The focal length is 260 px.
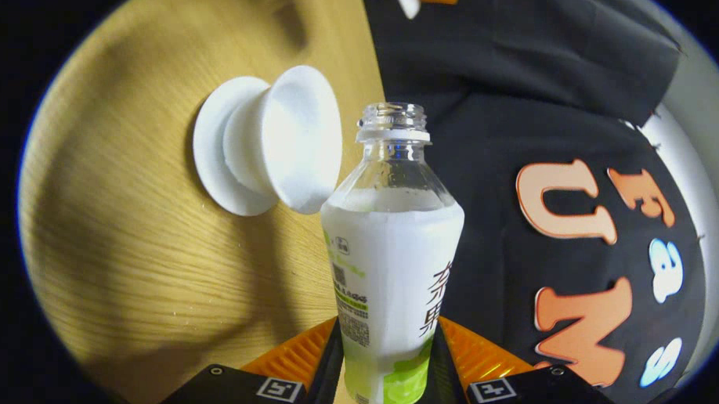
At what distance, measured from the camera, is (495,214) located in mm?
549

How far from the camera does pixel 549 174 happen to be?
566mm

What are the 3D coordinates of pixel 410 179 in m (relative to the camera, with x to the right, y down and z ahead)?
(0.018, -0.009, 0.088)

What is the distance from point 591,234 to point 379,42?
997 millimetres

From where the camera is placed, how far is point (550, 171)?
1.871 ft

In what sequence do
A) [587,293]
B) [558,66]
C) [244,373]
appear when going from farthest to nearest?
[558,66] → [587,293] → [244,373]

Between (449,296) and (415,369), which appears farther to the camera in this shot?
(449,296)

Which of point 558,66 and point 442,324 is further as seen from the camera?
point 558,66

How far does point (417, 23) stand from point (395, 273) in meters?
1.03

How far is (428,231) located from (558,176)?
73.7 centimetres

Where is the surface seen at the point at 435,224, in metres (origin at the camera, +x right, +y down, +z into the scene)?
(0.024, 0.008, 0.077)

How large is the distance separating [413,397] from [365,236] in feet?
0.42

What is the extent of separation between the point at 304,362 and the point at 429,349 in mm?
63

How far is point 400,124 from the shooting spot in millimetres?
87

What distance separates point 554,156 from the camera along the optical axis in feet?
1.94

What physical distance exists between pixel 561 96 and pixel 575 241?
1.954 feet

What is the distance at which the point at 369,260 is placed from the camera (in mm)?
81

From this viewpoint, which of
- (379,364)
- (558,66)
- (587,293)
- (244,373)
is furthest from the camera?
(558,66)

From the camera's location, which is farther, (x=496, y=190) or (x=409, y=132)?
(x=496, y=190)

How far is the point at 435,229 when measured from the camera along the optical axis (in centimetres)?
7.7

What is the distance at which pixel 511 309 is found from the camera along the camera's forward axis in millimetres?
405

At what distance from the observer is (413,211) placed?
0.08 m

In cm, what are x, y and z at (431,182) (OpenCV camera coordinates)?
(2.7, -0.9, 9.0)
